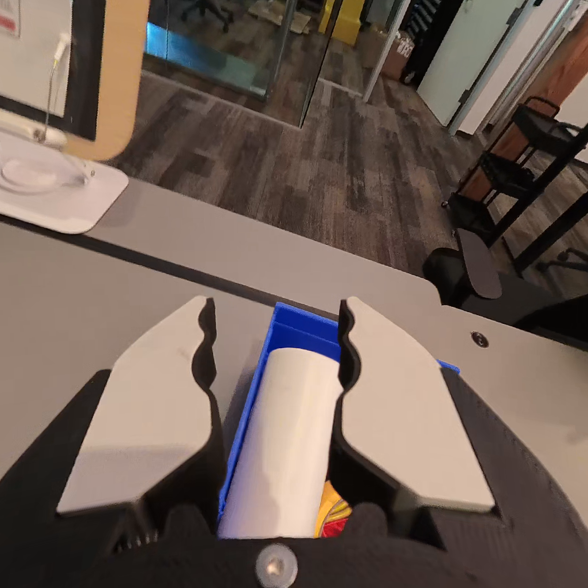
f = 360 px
How far does the camera sit from point (446, 68)?

~401.7cm

What's the depth to point (408, 431)?

~7.4cm

camera to point (127, 473) distance pls

~6.3cm

How far is point (332, 98) from where the picture was taken?

~339.6cm

What is the depth value of point (4, 353)?

~33.8cm

what is distance between point (4, 353) and point (150, 59)

~308.0cm

What is the direct line distance between point (234, 582) and point (446, 68)?

~490.4cm

